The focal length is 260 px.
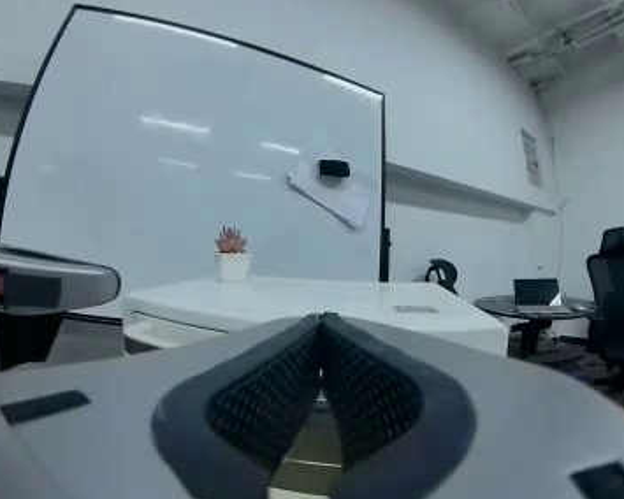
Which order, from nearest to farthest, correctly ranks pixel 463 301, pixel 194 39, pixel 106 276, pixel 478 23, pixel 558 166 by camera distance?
pixel 106 276 < pixel 463 301 < pixel 194 39 < pixel 478 23 < pixel 558 166

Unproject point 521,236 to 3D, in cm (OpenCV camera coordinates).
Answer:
(181.9, -3.0, 196.6)

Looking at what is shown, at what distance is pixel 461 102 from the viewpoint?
1.421m

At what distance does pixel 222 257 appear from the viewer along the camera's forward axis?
406mm

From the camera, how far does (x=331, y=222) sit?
855mm

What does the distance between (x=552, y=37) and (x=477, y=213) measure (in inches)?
76.57

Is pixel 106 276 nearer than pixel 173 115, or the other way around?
pixel 106 276

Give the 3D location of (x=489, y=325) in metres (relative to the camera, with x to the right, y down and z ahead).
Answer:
(0.164, 0.079, 0.225)

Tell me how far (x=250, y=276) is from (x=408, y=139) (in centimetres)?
109.6

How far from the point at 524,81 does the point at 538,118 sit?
44.7 centimetres

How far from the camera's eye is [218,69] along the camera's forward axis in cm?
65.7

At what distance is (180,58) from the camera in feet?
1.980

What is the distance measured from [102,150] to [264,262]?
53.3 cm

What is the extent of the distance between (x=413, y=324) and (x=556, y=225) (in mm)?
3271

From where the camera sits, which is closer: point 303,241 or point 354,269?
point 303,241

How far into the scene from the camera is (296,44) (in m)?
0.912

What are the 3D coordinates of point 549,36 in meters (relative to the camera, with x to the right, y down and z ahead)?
(2.172, -1.779, 1.351)

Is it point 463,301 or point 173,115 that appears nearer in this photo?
point 463,301

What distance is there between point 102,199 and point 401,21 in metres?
1.785

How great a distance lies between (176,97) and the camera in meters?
0.617

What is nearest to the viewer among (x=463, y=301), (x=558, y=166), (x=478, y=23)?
(x=463, y=301)

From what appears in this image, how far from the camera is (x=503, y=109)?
67.35 inches

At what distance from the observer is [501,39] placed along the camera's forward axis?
1.622 metres
